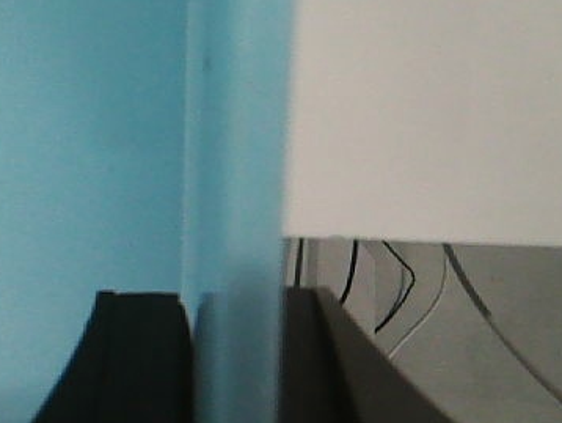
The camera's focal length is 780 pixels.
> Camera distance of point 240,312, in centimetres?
8.4 cm.
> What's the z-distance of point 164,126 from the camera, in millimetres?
185 mm.
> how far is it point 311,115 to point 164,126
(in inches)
3.7 in.
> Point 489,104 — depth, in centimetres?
28.1 cm.
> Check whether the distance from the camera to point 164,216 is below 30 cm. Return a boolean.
True
